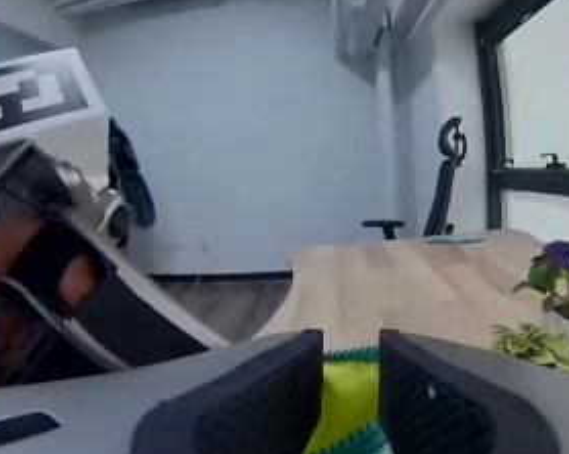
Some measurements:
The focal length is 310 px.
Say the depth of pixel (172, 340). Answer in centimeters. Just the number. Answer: 11.2
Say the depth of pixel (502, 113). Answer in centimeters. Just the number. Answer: 128.9
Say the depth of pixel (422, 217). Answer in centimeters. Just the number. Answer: 202.3
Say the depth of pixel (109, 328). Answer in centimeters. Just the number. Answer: 11.1
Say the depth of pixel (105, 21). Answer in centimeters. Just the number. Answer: 272.2
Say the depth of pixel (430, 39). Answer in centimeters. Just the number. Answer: 143.9
